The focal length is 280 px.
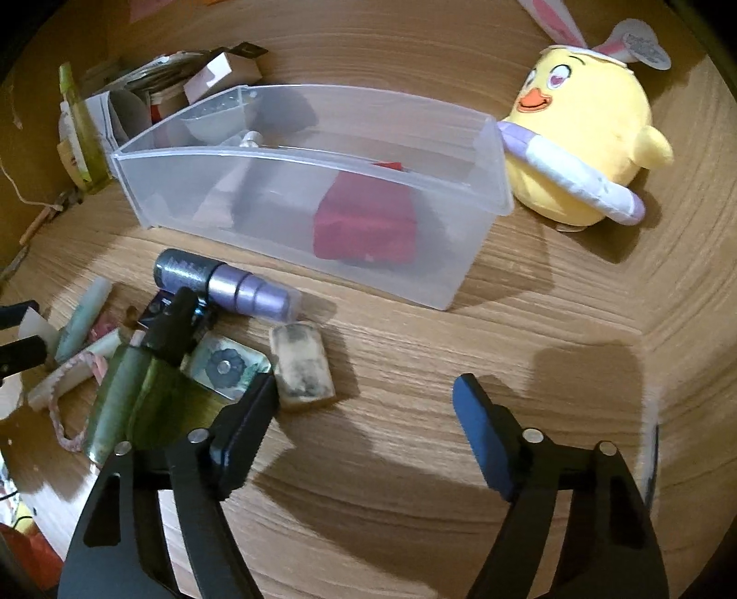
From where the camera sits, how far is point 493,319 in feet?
0.49

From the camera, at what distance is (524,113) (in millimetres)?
161

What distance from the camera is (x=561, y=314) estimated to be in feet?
0.51

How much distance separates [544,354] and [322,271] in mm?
137

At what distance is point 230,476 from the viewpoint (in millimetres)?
61

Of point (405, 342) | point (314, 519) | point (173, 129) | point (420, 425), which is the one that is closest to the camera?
point (314, 519)

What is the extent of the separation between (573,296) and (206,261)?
23.7 cm

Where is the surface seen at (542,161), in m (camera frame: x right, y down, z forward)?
(0.117, -0.094, 0.140)

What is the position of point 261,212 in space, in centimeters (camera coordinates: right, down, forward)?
(-5.2, -4.9, 13.6)

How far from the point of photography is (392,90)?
0.26m

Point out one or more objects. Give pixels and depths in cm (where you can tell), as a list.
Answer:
- yellow plush chick (594, 138)
- red box (364, 226): 12.1 cm
- dark cap (183, 272): 12.9 cm
- clear plastic bin (295, 152)

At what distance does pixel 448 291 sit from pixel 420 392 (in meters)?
0.05

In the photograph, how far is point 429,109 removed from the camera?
0.19 metres

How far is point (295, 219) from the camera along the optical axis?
132mm

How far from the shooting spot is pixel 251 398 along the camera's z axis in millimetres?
90

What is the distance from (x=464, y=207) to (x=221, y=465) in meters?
0.11

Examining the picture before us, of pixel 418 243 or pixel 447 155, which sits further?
pixel 447 155

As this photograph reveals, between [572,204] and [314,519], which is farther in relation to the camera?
[572,204]
